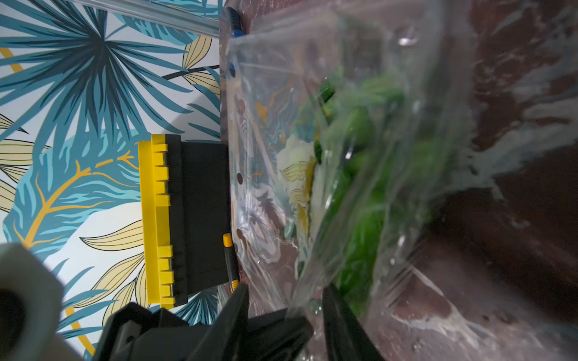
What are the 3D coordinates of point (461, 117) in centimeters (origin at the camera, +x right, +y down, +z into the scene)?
(8.4, -2.6, 9.5)

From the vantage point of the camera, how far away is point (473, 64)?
9.1 cm

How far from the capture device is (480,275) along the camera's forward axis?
0.092 metres

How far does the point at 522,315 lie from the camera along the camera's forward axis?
8.1cm

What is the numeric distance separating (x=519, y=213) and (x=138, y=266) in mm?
745

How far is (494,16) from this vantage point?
3.30 inches

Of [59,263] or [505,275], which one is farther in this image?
[59,263]

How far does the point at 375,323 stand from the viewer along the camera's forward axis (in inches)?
5.48

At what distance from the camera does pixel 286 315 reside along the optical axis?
0.100m

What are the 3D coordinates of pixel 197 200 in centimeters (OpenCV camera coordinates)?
(-19.6, 4.8, 46.1)

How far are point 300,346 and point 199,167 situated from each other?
0.426m

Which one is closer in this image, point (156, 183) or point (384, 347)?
point (384, 347)

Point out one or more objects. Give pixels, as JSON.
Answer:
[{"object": "peppers", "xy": [362, 218]}]

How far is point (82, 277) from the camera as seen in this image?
523 mm

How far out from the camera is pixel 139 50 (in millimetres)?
519

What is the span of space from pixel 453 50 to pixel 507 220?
0.075 m

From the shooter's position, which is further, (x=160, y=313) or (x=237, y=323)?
(x=160, y=313)

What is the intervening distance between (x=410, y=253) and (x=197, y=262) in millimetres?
462
